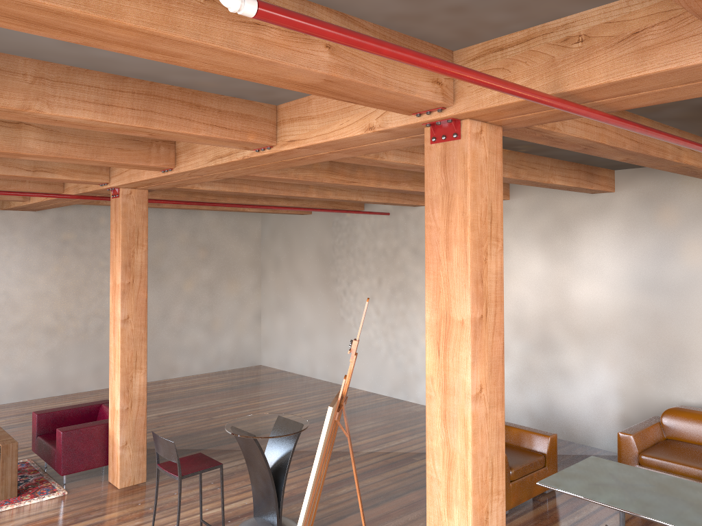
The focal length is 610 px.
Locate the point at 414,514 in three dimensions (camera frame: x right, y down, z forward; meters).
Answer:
(0.58, 2.57, 5.58)

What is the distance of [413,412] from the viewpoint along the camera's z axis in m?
9.08

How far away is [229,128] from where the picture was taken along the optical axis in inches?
148

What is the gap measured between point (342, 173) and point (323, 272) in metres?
5.23

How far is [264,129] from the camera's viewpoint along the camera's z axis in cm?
394

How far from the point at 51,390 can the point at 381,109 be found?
30.7ft

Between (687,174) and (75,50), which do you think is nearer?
(75,50)

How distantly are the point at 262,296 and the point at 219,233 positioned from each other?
65.0 inches

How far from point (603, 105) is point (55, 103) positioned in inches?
105

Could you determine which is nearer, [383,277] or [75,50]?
[75,50]

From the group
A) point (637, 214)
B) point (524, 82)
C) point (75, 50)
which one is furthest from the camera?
point (637, 214)

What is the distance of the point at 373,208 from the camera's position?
410 inches

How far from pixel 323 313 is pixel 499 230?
8.45 metres

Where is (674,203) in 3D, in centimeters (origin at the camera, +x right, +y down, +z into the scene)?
(364, -36, 682)

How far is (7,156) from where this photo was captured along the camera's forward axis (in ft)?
14.6

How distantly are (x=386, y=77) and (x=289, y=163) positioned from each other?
2019 mm

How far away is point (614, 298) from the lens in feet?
24.0

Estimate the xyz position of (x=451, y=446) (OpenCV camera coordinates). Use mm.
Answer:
(503, 1058, 3040)

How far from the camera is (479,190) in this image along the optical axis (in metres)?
3.04

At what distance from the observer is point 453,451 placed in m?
3.03

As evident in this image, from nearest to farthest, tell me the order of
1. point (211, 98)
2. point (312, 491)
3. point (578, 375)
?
point (312, 491) → point (211, 98) → point (578, 375)

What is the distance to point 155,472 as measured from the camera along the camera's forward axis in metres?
6.64
